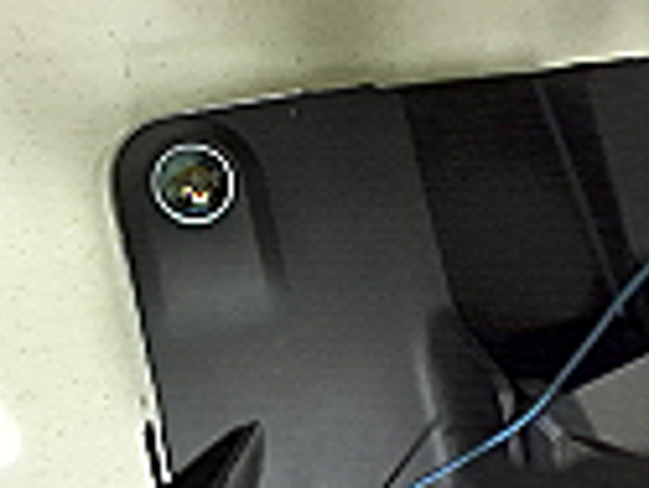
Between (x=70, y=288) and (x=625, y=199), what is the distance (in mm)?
607

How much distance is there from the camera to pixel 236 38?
2.054 feet

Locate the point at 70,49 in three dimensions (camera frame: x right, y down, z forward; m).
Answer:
(-0.308, -0.236, 0.574)

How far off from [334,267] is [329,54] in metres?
0.42

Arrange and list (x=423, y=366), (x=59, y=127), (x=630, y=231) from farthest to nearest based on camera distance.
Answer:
1. (x=59, y=127)
2. (x=630, y=231)
3. (x=423, y=366)

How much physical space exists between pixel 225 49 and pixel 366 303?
1.435 ft

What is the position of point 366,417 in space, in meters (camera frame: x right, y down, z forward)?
(0.030, 0.125, 0.337)

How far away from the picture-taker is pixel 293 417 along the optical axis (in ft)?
1.08

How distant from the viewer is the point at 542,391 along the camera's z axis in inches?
12.11

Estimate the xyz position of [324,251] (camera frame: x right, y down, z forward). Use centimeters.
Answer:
(0.0, 0.6, 34.8)

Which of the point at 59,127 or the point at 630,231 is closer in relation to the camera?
the point at 630,231

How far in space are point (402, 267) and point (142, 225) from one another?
18.8 cm

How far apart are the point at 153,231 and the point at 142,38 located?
0.39 metres

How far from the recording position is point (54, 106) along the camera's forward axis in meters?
0.57

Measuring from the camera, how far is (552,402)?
0.989 ft

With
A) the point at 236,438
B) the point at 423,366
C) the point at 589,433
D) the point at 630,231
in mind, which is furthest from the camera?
the point at 630,231

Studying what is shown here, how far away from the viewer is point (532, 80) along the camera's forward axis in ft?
1.55

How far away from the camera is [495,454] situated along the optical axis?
1.058ft

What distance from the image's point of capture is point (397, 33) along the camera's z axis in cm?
69.0

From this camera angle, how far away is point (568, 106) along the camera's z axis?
451 millimetres

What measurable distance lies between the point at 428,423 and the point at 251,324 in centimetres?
14.8

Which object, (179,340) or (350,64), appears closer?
(179,340)
